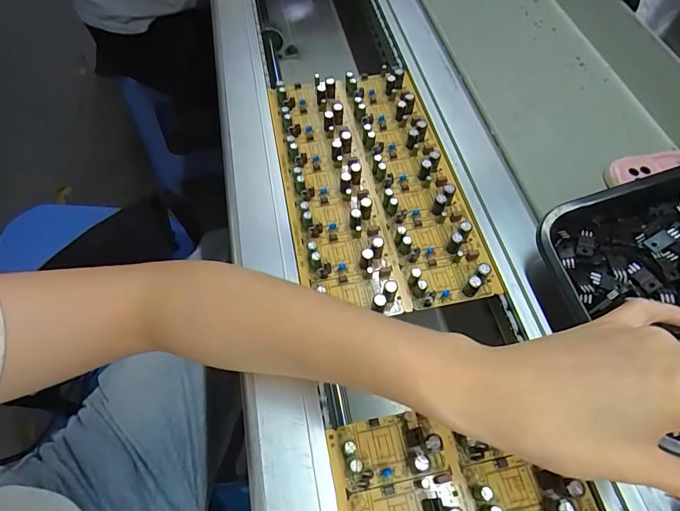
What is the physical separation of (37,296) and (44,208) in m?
0.555

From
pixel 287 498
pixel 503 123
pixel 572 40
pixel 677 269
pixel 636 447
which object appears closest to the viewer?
pixel 636 447

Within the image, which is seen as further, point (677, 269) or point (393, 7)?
point (393, 7)

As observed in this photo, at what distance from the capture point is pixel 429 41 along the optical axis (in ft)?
1.452

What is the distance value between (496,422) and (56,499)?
1.282 feet

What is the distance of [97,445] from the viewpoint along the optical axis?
0.426m

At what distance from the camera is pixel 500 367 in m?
0.178

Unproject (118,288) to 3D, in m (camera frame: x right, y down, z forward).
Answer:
(-0.133, 0.020, 0.246)

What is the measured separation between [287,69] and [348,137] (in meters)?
0.334

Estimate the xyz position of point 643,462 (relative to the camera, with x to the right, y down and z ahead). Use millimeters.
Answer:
(118, 80, 159)

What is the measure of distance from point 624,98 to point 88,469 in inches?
25.05

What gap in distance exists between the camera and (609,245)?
0.281 metres

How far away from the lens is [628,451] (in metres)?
0.158

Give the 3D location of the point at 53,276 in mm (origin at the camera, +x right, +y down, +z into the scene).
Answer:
(-166, 12, 238)

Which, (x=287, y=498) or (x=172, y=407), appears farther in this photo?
(x=172, y=407)

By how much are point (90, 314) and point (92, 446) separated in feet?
0.916

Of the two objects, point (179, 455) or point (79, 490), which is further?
point (179, 455)

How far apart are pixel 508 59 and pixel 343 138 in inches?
8.08

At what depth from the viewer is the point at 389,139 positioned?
387mm

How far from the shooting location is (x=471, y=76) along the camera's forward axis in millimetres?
421

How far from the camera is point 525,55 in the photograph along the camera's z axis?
429 millimetres

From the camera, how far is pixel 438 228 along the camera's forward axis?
339 millimetres

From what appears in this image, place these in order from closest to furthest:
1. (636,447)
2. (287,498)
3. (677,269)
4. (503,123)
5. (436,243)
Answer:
1. (636,447)
2. (287,498)
3. (677,269)
4. (436,243)
5. (503,123)
